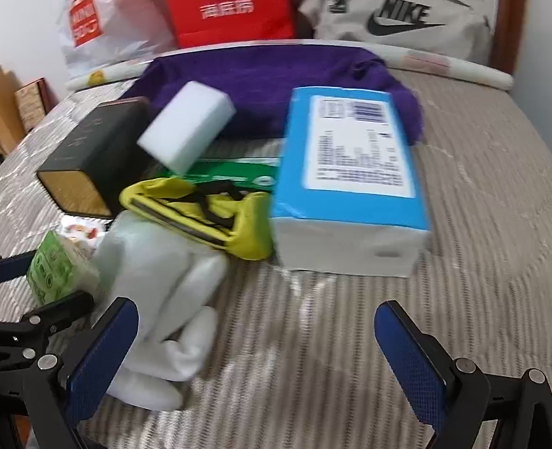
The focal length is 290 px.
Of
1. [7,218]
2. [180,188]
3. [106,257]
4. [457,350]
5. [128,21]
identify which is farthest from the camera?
[128,21]

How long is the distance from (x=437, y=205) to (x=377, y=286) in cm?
10.0

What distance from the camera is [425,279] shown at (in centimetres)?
18.5

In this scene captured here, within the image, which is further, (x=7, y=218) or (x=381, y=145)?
(x=7, y=218)

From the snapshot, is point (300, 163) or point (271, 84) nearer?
point (300, 163)

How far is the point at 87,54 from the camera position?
425 millimetres

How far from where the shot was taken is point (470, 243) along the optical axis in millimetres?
199

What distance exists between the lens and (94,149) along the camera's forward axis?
0.209m

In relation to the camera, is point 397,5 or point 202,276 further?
point 397,5

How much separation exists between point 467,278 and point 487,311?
0.031 m

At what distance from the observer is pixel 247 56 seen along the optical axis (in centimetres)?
40.1

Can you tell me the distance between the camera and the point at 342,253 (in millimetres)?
170

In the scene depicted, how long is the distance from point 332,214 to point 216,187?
10.4 centimetres

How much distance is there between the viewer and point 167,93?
1.264 feet

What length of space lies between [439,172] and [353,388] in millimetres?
211

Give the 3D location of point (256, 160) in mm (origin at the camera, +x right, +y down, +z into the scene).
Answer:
(-18, -61, 272)

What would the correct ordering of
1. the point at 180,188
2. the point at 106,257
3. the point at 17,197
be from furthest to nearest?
the point at 17,197 → the point at 180,188 → the point at 106,257

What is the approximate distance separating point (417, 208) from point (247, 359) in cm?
13.2

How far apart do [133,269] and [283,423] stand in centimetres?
12.4

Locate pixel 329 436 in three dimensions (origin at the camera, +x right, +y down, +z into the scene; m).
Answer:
(0.032, 0.119, 0.132)

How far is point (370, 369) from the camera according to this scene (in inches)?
6.07

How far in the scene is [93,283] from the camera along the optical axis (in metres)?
0.163

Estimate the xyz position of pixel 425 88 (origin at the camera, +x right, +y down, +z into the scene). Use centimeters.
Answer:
(22.5, -19.9, 36.2)
